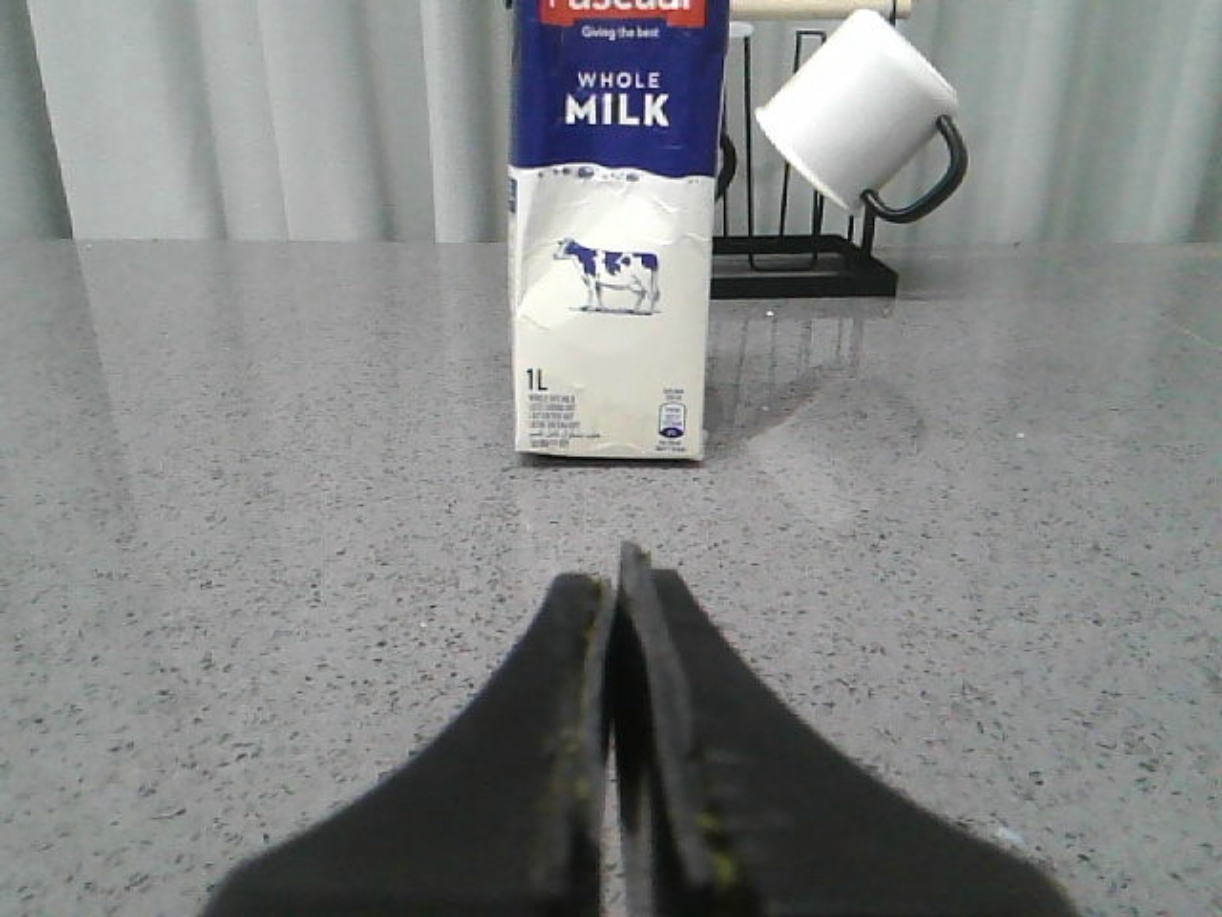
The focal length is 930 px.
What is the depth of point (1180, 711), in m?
0.236
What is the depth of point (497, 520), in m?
0.329
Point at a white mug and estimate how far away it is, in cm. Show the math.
Position in the image: (867, 100)
Endpoints: (806, 61), (945, 197)
Span in pixels = sqrt((945 - 806)**2 + (197 - 61)**2) = 194 px
Physical span ~ 11.3 cm
Distance = focal length * physical span / span in pixels = 930 * 11.3 / 194 = 54.2 cm
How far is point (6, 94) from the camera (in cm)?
69.4
